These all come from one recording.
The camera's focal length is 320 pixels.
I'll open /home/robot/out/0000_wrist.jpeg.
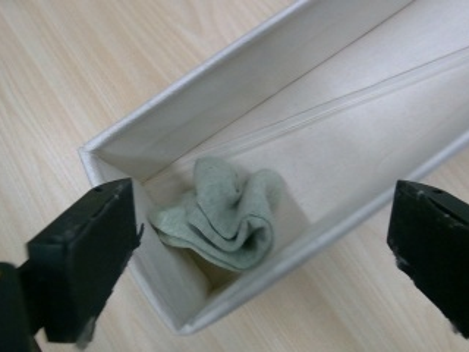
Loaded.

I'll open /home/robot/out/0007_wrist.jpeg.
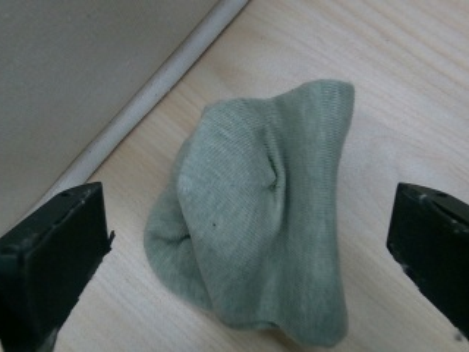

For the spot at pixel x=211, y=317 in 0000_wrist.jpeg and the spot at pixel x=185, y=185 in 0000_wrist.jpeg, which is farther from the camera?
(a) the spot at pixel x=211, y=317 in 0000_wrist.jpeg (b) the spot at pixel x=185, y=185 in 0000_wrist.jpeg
(b) the spot at pixel x=185, y=185 in 0000_wrist.jpeg

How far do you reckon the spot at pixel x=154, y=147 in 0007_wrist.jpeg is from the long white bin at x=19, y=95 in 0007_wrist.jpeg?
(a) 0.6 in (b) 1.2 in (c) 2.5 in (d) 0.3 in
(c) 2.5 in

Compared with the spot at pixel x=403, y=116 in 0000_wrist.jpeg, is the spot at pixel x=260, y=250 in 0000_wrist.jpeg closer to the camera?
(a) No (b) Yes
(b) Yes

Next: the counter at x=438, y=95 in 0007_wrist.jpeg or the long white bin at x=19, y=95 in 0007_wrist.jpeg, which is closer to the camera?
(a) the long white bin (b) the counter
(a) the long white bin

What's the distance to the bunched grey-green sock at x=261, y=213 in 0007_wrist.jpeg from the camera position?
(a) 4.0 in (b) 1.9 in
(a) 4.0 in

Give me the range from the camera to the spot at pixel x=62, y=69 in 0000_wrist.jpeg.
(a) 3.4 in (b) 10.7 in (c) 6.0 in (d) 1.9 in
(b) 10.7 in

